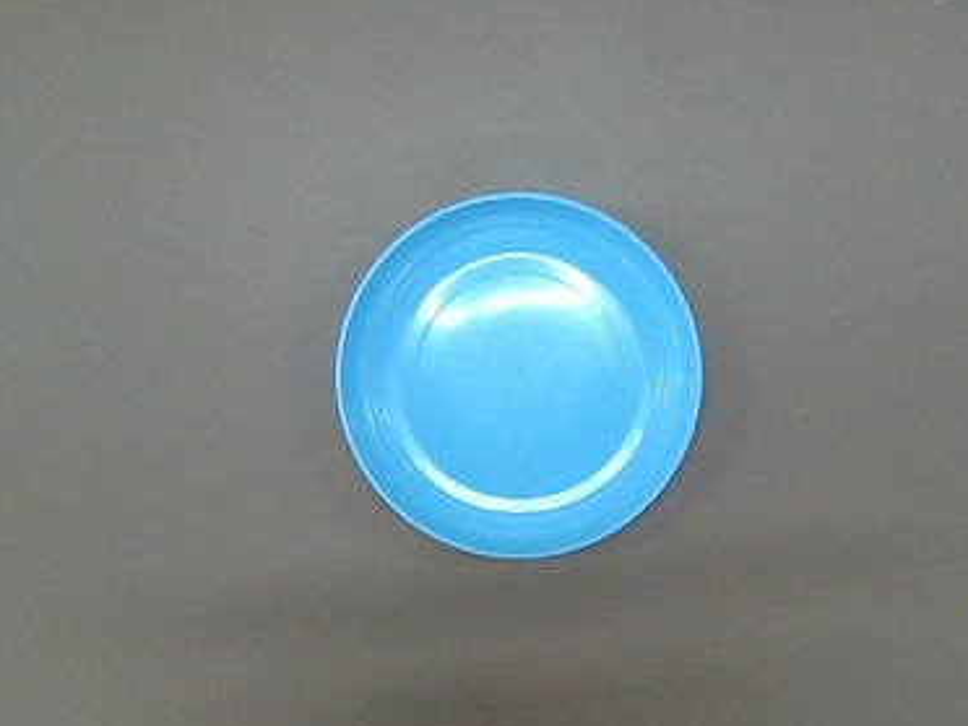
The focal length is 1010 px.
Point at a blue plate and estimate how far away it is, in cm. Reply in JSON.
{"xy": [516, 363], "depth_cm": 56.1}
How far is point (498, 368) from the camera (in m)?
0.561
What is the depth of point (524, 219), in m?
0.549
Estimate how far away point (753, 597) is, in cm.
57.6
